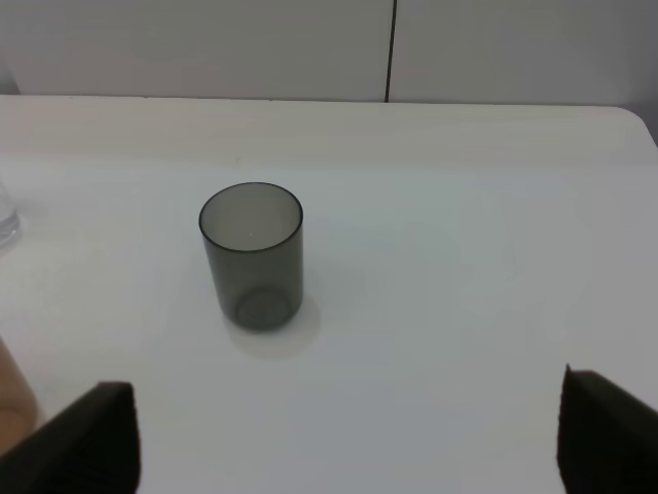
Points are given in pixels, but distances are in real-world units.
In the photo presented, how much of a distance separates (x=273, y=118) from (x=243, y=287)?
1.035 feet

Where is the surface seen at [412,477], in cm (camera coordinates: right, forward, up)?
(5.0, 39.0, -14.1)

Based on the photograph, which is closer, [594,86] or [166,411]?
[166,411]

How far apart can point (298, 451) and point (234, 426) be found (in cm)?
4.6

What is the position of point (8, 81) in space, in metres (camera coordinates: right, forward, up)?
(-0.379, 0.743, 0.196)

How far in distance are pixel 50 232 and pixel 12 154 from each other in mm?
139

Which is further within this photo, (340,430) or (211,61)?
(211,61)

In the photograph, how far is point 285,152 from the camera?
63.8 centimetres

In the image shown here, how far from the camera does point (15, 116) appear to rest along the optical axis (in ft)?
2.244

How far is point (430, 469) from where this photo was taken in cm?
39.4

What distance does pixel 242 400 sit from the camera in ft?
1.395

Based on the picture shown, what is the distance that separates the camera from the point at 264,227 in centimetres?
46.7

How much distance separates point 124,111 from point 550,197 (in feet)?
1.494

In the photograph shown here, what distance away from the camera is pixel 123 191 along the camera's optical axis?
587 millimetres

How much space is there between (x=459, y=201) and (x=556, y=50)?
0.232 m

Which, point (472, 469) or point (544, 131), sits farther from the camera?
point (544, 131)

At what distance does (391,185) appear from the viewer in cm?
59.9

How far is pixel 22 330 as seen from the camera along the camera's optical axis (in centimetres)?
46.7

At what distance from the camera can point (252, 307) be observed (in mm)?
438

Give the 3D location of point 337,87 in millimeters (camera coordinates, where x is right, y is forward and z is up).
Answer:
(7, 727, 186)

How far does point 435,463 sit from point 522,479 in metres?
0.054
